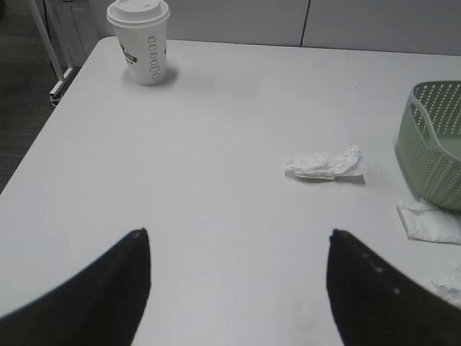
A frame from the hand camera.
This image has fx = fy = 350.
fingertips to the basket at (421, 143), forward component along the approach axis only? 11.6 in
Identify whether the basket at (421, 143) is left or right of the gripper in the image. right
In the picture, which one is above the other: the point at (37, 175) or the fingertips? the point at (37, 175)
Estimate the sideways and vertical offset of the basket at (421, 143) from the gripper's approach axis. 8.5 in to the right, 2.0 in down
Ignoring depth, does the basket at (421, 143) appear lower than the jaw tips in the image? no
